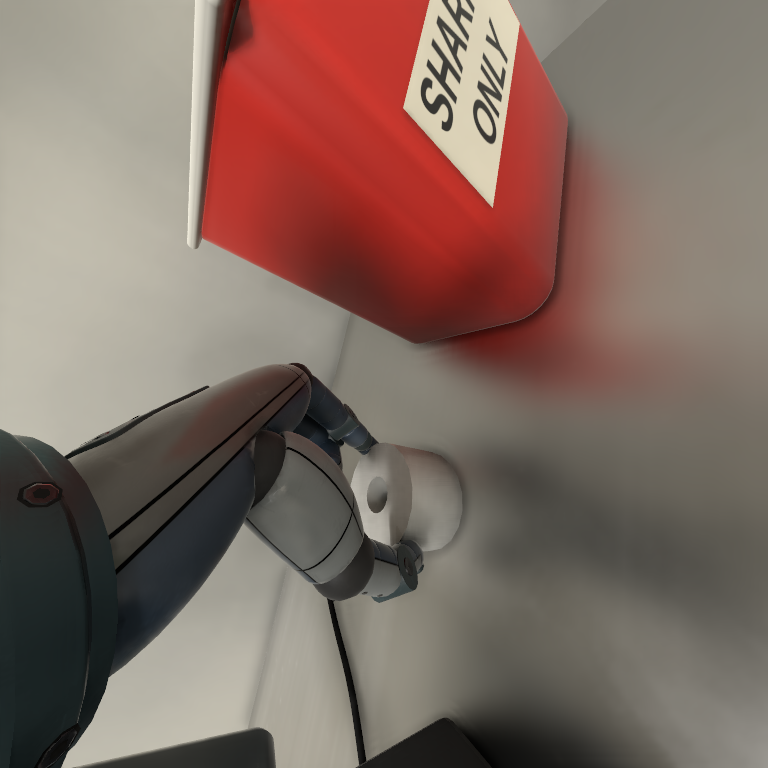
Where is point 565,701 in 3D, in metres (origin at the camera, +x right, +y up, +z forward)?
(0.068, -0.119, 0.104)

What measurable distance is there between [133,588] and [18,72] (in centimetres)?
39.8

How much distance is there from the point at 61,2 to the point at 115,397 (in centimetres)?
32.6

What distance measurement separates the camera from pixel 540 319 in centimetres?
15.4

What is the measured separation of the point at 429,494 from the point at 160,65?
447mm

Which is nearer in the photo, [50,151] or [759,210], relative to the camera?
[759,210]

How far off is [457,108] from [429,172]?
32 mm

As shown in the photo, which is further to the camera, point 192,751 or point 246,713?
point 246,713

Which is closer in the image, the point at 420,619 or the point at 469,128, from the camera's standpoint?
the point at 469,128

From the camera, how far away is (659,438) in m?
0.104

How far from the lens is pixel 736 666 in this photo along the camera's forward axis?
78mm

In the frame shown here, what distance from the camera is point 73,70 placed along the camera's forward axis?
22.9 cm

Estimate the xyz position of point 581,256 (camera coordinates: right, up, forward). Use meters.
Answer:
(0.104, 0.067, 0.146)

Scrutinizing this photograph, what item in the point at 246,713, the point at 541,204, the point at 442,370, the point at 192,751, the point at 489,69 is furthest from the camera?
the point at 246,713

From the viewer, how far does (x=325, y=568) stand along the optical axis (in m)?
0.082

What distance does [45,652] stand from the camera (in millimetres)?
32

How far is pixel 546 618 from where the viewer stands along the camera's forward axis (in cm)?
11.5

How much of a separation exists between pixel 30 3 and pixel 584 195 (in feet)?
1.436

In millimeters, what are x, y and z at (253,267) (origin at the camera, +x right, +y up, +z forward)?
(-143, 128, 304)

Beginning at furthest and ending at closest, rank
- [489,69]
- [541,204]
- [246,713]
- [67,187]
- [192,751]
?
[246,713] > [67,187] > [541,204] > [489,69] > [192,751]

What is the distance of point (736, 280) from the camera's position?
0.099m

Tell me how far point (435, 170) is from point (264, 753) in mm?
221

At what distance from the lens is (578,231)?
15.1cm
